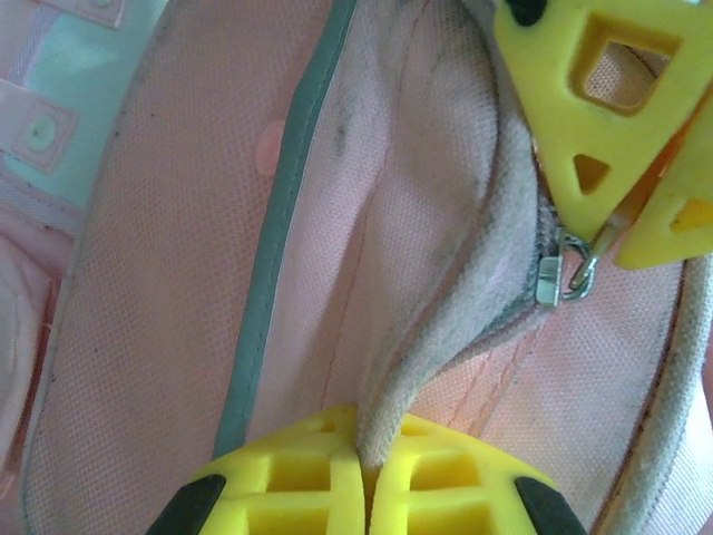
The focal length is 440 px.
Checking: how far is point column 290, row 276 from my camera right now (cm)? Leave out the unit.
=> 10.0
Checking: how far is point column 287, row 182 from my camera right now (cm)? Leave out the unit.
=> 9.9
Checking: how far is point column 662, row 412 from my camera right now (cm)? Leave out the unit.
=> 8.1
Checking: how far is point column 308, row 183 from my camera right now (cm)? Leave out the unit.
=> 9.7
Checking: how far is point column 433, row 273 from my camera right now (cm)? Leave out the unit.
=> 7.4
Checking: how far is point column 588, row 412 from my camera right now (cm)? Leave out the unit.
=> 8.6
